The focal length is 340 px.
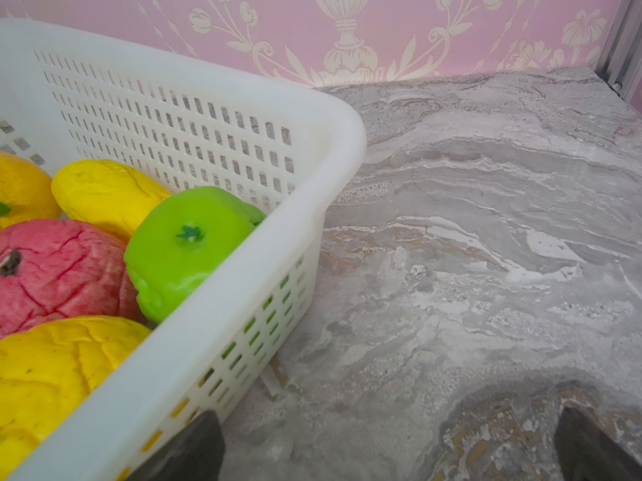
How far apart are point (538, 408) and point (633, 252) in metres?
0.124

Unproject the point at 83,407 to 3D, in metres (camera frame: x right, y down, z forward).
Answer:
(-0.051, 0.035, 0.087)

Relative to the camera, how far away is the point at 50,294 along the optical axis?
0.163m

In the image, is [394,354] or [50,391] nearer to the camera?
[50,391]

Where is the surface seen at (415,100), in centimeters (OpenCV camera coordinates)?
(10.2, -14.0, 34.5)

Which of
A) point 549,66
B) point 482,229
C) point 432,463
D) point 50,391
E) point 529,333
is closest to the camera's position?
point 50,391

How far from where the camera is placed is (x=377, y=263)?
22.0cm

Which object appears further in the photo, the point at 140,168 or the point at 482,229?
the point at 140,168

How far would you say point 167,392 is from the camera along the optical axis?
0.293 feet

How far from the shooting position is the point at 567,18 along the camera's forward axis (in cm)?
33.4

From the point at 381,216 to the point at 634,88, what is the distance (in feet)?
1.226

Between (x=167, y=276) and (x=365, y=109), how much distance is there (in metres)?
0.272

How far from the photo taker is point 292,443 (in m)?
0.166

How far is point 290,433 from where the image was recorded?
0.169 metres

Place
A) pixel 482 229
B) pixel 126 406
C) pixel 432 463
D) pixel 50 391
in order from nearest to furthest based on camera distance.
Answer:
pixel 126 406
pixel 50 391
pixel 432 463
pixel 482 229

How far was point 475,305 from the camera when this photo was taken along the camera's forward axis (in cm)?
18.6

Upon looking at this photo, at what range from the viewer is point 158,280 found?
0.464 feet

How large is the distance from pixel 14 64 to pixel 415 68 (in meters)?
0.359

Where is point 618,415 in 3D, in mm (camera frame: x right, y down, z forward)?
(139, 77, 136)

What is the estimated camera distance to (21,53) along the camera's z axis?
28.8cm

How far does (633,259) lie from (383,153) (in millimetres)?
199

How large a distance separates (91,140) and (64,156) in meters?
0.049

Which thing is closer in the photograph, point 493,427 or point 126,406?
point 126,406
